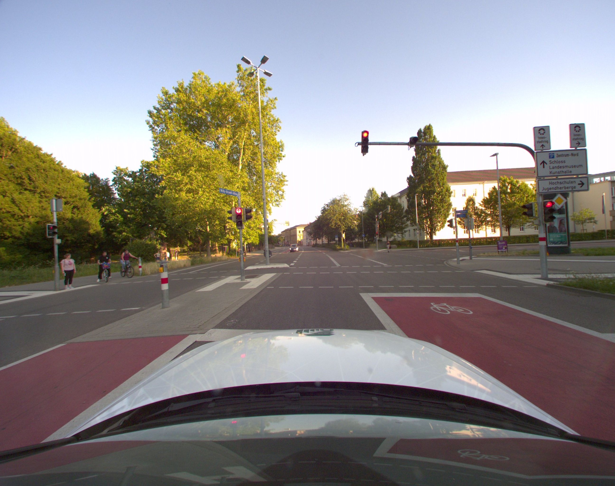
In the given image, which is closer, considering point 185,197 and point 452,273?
point 452,273

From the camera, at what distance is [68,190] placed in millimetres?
27260

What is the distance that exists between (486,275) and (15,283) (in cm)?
2502

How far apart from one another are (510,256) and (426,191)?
2338 cm

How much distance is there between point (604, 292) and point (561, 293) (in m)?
0.87

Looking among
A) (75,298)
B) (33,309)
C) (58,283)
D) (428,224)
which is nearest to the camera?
(33,309)

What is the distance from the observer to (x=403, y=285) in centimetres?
802

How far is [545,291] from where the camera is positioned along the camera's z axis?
6912 mm

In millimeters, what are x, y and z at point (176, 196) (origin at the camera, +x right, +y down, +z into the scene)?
(-14481, -4736, 24641)

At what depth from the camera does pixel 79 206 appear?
92.8ft

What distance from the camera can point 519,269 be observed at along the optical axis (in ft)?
36.7

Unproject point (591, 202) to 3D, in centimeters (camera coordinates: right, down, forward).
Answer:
(5841, -802, 4812)

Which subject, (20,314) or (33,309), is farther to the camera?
(33,309)

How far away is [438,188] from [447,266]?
29.3 meters

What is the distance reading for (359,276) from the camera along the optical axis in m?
10.6

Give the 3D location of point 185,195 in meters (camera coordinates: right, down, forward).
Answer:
(-13.53, -4.85, 24.70)

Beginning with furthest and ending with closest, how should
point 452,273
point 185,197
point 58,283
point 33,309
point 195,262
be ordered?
point 185,197, point 195,262, point 58,283, point 452,273, point 33,309

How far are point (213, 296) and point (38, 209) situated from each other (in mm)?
32007

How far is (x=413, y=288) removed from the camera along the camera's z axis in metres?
7.54

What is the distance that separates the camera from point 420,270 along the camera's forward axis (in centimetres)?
1221

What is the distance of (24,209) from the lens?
77.7ft

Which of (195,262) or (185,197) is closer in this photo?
(195,262)

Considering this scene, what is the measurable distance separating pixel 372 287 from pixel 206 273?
1148 cm
